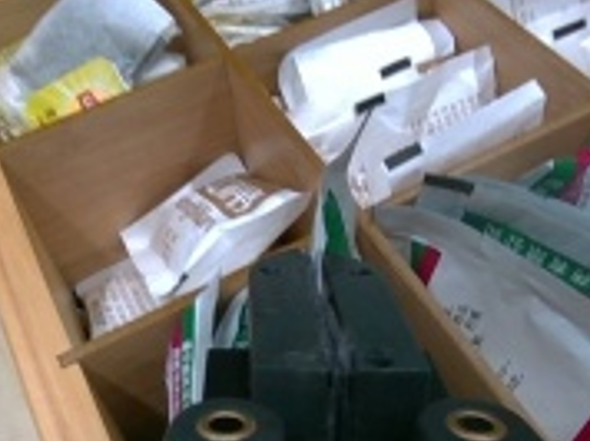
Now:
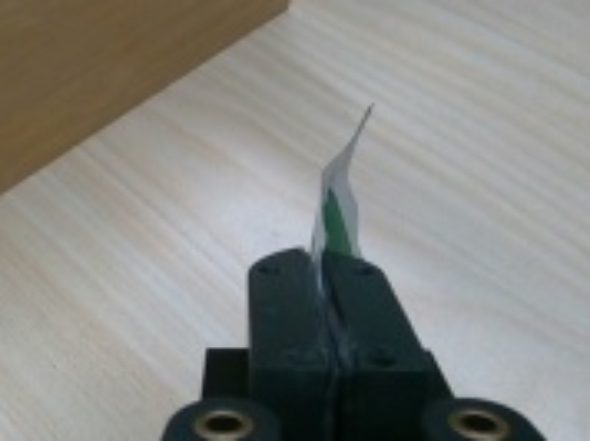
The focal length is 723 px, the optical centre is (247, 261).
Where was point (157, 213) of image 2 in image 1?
out of view
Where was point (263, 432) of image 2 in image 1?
on the gripper
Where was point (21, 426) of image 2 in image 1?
out of view
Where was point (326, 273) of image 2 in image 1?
on the gripper
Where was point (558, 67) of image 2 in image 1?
out of view
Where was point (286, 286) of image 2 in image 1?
on the gripper
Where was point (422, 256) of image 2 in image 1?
out of view
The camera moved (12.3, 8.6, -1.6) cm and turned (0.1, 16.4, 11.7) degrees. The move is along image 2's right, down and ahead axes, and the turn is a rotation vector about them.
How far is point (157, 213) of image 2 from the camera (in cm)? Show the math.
In image 1: out of view, so can't triangulate
Depth ≈ 21.0 cm
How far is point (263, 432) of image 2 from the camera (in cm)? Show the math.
In image 1: it moves with the camera, so can't triangulate
Depth ≈ 7.1 cm
